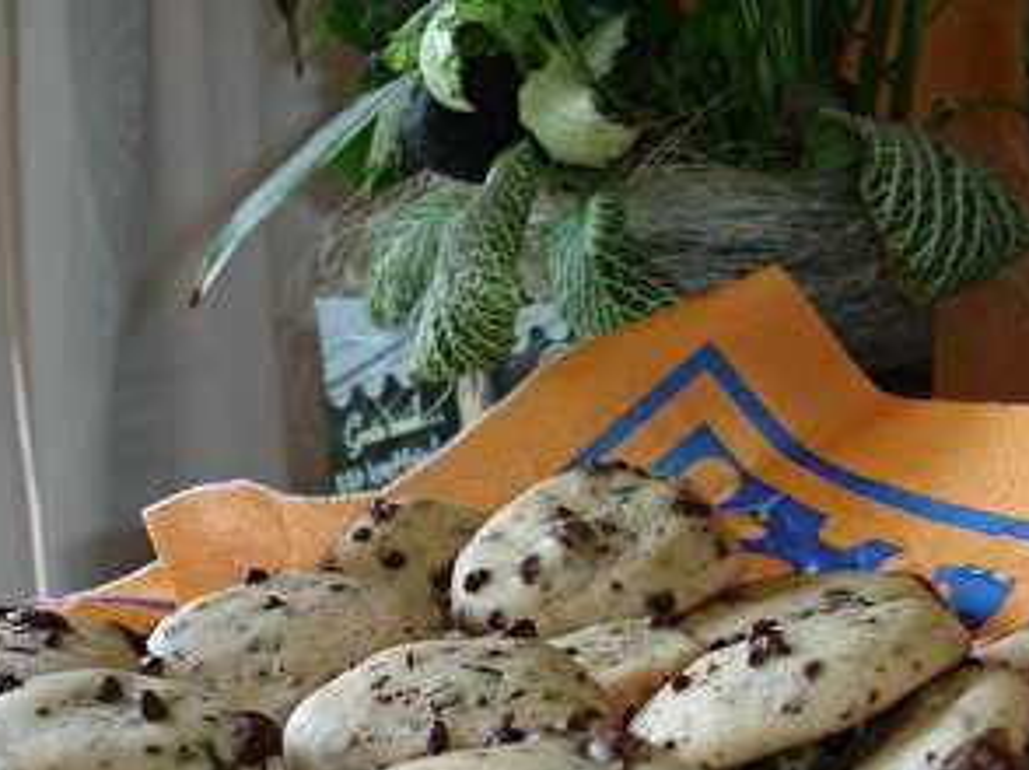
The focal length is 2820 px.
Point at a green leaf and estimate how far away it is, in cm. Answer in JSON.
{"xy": [477, 274], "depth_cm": 67.5}
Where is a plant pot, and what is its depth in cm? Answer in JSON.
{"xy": [687, 250], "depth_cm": 69.8}
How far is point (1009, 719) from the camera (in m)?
0.490
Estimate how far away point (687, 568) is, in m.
0.582
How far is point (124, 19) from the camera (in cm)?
88.7
